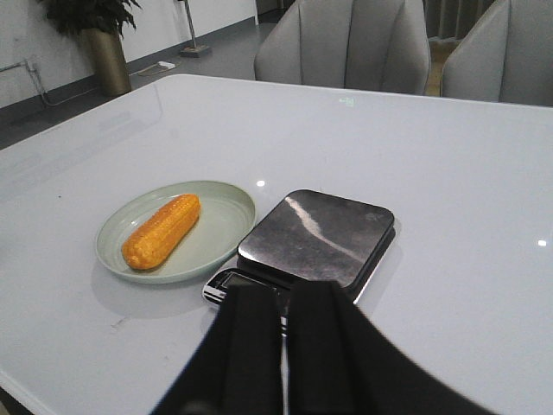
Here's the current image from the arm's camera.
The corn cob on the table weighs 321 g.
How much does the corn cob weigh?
321 g
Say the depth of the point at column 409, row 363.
roughly 75 mm
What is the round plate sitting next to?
The plate is next to a scale with a dark square top.
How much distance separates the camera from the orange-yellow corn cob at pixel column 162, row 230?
roughly 493 mm
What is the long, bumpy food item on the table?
a corn cob
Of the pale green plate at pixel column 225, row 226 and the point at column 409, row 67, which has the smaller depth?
the pale green plate at pixel column 225, row 226
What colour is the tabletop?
white
